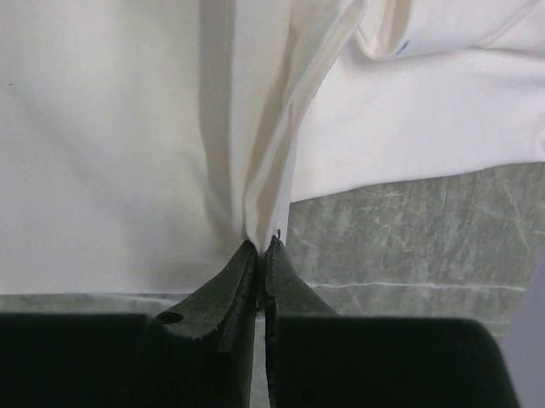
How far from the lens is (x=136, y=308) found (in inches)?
8.62

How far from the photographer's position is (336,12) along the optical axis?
0.434 feet

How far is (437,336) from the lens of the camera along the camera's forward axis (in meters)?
0.033

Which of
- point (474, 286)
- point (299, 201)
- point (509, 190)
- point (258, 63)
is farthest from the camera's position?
point (474, 286)

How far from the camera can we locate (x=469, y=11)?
18.2 cm

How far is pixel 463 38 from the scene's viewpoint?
0.189 m

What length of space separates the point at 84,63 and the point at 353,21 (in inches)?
4.27

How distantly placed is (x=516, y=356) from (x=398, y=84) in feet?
1.223

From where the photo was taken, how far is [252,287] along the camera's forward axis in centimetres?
10.6

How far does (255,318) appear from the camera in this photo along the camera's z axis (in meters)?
0.097

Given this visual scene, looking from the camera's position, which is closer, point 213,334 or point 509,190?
point 213,334

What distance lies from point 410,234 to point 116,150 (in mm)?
217

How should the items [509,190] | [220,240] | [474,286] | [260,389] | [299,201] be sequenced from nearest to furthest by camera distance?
[260,389] → [220,240] → [299,201] → [509,190] → [474,286]

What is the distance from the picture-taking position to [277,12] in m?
0.140

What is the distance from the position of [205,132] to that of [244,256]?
7.7 cm

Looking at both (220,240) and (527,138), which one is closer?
(220,240)

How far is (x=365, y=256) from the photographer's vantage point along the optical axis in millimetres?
278

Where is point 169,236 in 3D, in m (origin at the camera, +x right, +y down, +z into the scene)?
(-0.052, 0.016, 0.192)

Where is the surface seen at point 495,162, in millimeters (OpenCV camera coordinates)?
(161, -30, 269)

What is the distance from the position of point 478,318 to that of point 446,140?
9.16 inches

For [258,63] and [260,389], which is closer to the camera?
[260,389]

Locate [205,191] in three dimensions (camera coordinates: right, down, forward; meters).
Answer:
(-0.033, -0.006, 0.187)

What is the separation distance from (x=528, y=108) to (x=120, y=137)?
0.919 ft
